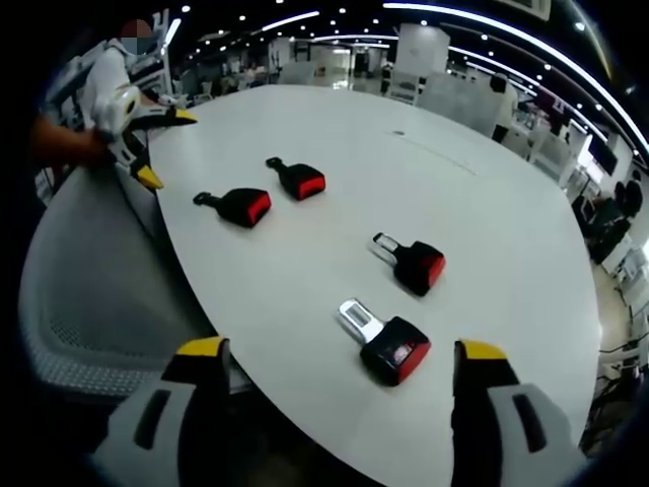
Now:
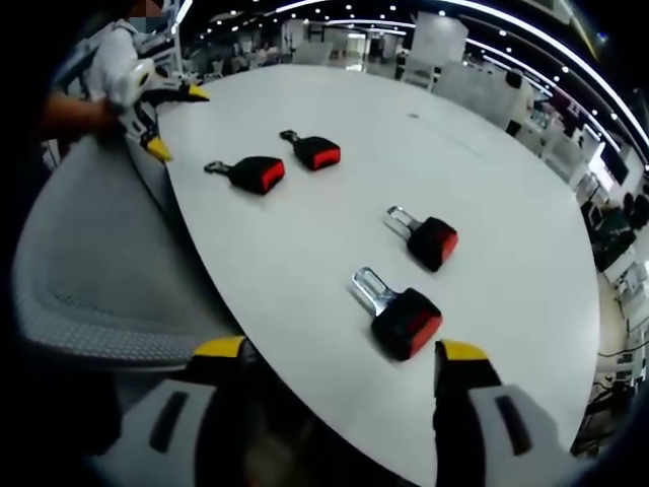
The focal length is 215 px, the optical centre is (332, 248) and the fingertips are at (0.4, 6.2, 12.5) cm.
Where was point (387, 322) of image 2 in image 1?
[375, 350]
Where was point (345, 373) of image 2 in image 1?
[337, 400]
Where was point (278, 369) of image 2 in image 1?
[274, 399]
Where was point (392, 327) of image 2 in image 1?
[381, 355]
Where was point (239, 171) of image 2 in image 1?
[227, 204]
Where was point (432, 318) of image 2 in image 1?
[420, 344]
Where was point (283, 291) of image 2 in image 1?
[274, 325]
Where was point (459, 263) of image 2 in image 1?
[448, 284]
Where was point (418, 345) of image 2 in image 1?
[407, 371]
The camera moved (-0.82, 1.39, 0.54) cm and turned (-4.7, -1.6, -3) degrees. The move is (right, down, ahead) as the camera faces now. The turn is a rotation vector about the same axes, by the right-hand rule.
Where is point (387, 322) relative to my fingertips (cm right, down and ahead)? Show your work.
Same point in image 1: (375, 350)
Lens distortion: small
Corrected for the turn = (375, 350) rotated by (4.7, 1.6, 3) degrees = (375, 332)
Shift in x = 375 − 387 = -12 px
Pixels from centre = 375 − 332 = 43 px
Depth = (focal length × move right − pixels from centre × move ahead) / shift = (215 × (-0.82) − 43 × 0.54) / (-12) = (-176.3 − 23.22) / (-12) = -199.52 / (-12) = 16.6 cm
Right of the camera ≈ 4.6 cm
Down from the camera ≈ 6.1 cm
Offset = (right, down, depth) − fingertips = (4.6, 6.1, 16.6) − (0.4, 6.2, 12.5) = (4.2, -0.1, 4.1) cm
If I closed now, would that point be between the fingertips? no
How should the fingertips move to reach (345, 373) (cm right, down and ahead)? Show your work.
Same point in image 1: (337, 400)
Lens distortion: too large to triangulate
Depth ≈ 15.1 cm
Right of the camera ≈ 1.1 cm
Down from the camera ≈ 10.1 cm
Offset = (right, down, depth) − fingertips = (1.1, 10.1, 15.1) − (0.4, 6.2, 12.5) = (0.7, 3.9, 2.6) cm
If I closed now, would that point be between the fingertips? no
